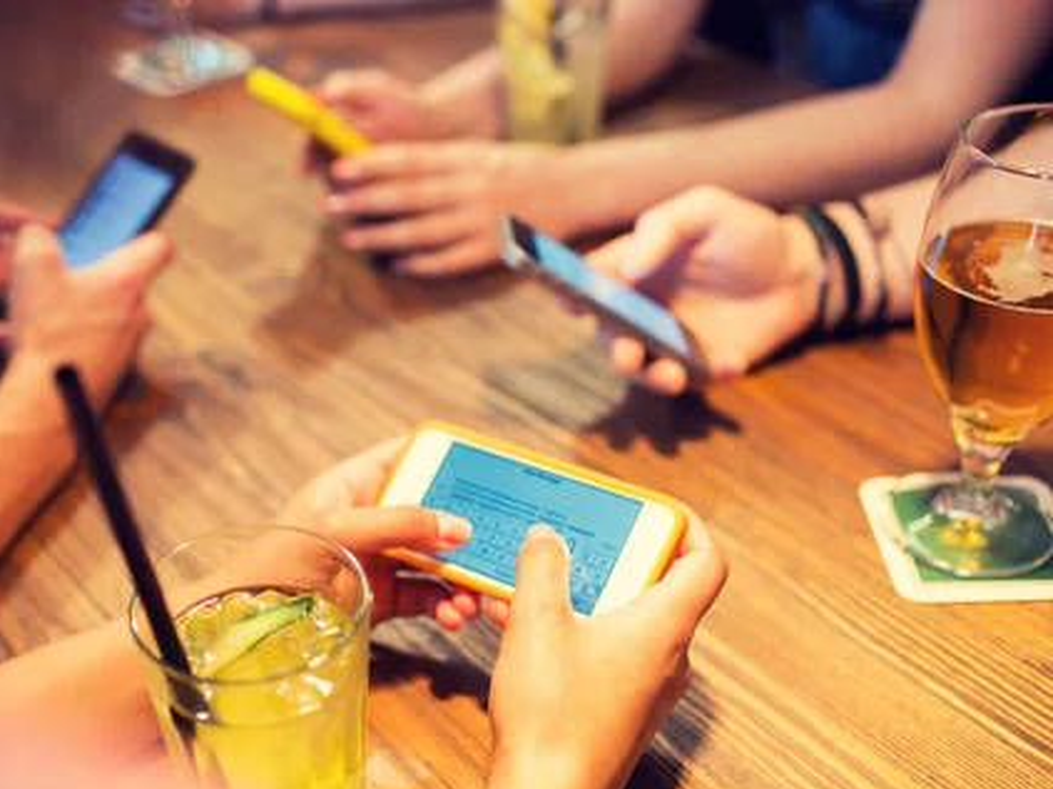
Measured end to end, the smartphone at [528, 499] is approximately 4 inches.
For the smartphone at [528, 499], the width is 2 inches.
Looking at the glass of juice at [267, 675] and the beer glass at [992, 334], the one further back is the beer glass.
